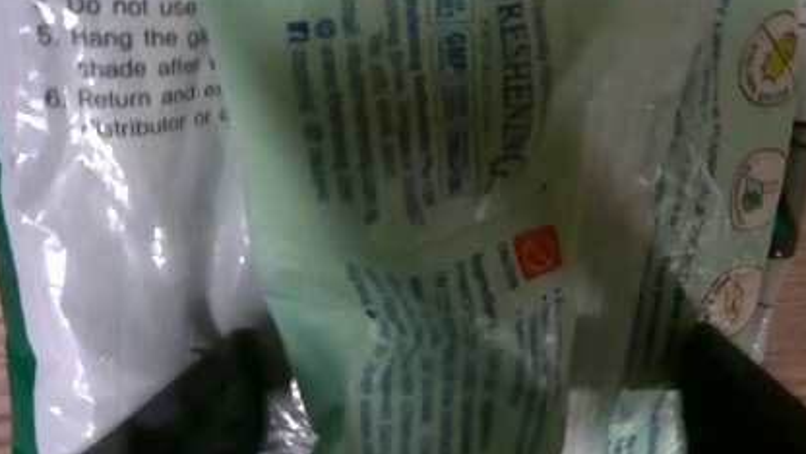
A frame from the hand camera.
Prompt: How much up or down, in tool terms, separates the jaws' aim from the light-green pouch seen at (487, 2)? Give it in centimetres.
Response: up 5.7

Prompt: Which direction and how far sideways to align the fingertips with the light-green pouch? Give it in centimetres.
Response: right 0.1

